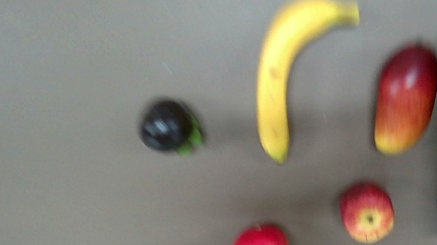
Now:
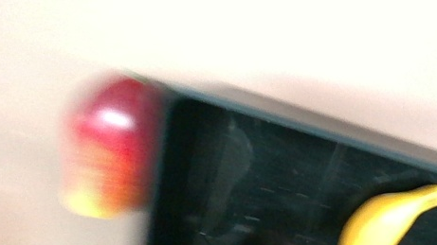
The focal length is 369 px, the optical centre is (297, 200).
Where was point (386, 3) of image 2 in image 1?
out of view
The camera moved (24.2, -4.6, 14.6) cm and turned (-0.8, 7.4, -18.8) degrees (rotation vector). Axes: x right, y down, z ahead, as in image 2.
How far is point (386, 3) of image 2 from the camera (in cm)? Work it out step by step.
In image 1: out of view, so can't triangulate
Estimated depth ≈ 25.3 cm
